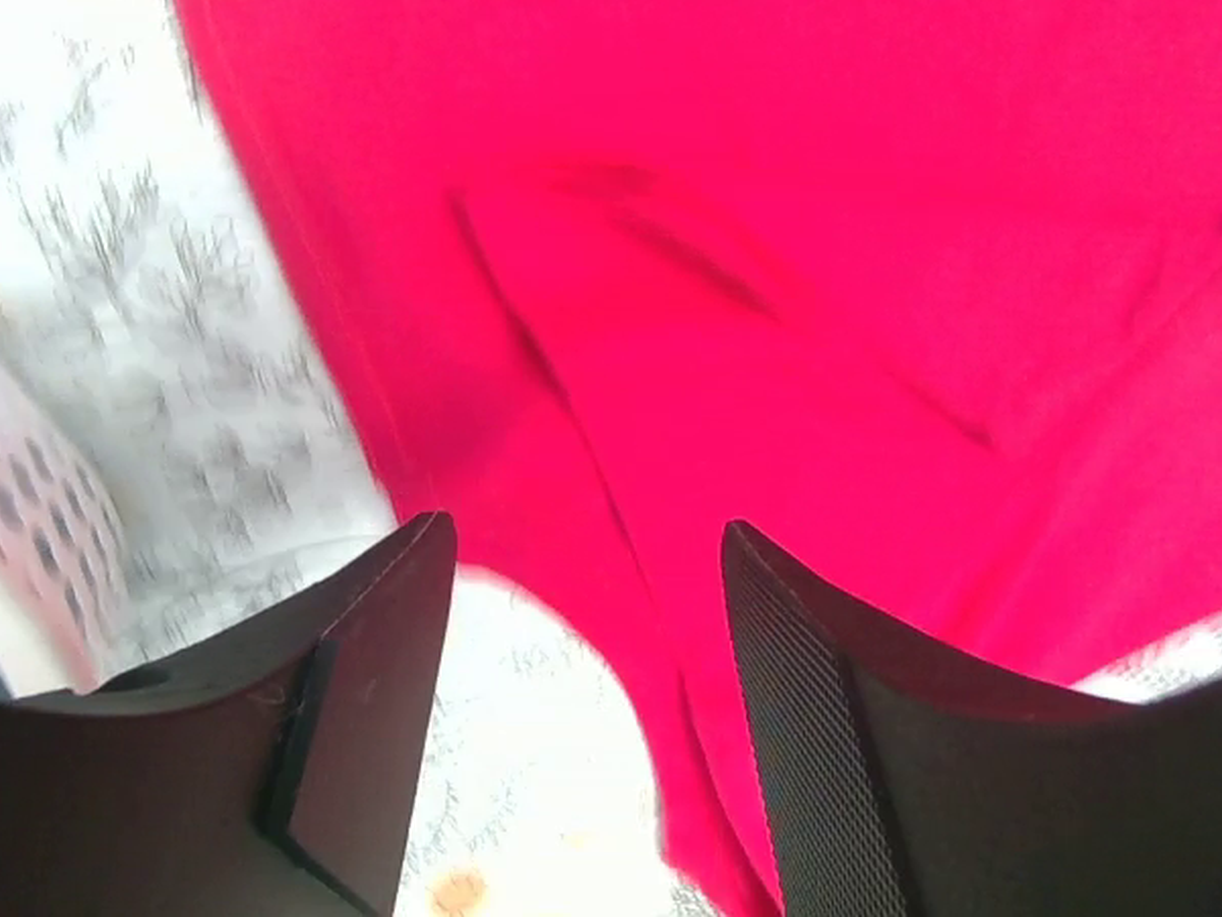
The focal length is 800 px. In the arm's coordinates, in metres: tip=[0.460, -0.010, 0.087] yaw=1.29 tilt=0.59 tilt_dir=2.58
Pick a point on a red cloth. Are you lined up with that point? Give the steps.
Red cloth: pixel (767, 245)
Going straight down, the gripper lands at: (537, 426)
Gap right in the picture ≈ 0.060 m
Gap up in the picture ≈ 0.047 m
Picture right, in the arm's axes = (cos(yaw), sin(yaw)) = (cos(1.29), sin(1.29)) = (0.277, 0.961)
Picture up, in the arm's axes = (-sin(yaw), cos(yaw)) = (-0.961, 0.277)
Move = gap right · picture right + gap up · picture up = 0.060 · (0.277, 0.961) + 0.047 · (-0.961, 0.277) = (-0.029, 0.071) m
Goal = tip + move = (0.460, -0.010) + (-0.029, 0.071) = (0.431, 0.061) m
Distance to move = √((-0.029)² + 0.071²) = 0.077 m
Lined up (within 0.02 m)? 0.077 ≥ 0.02, so no
